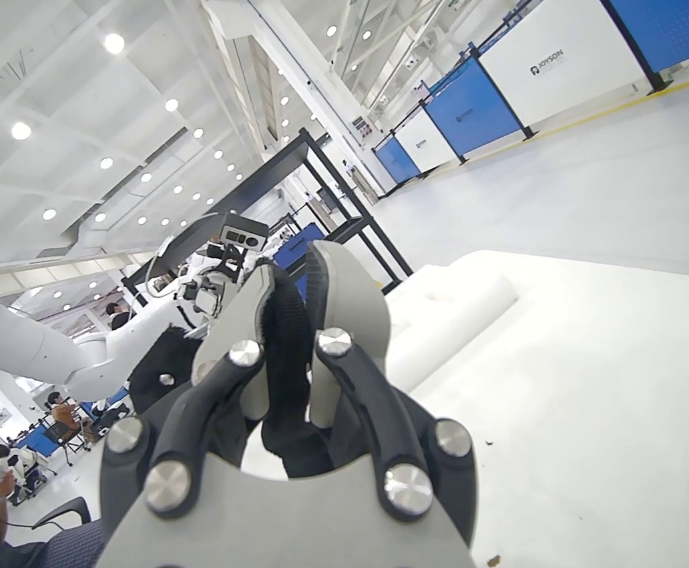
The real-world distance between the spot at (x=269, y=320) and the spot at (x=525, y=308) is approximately 422 millimeters.
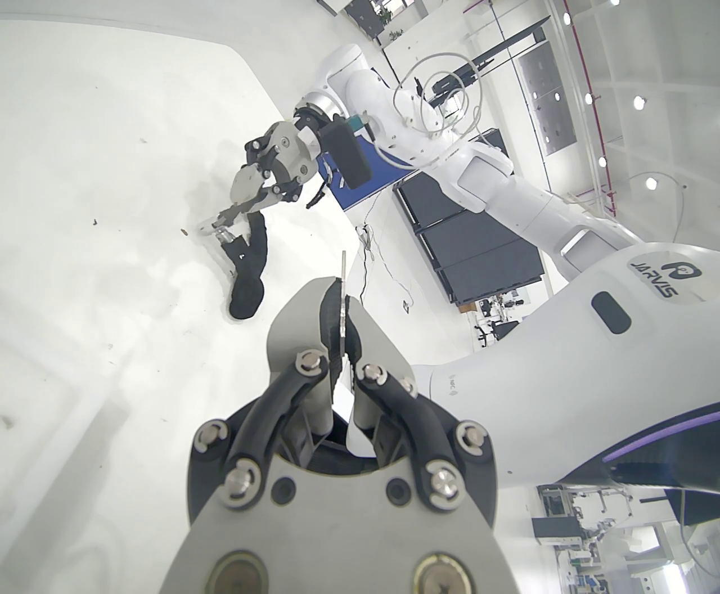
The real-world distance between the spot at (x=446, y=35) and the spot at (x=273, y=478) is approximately 6831 millimeters.
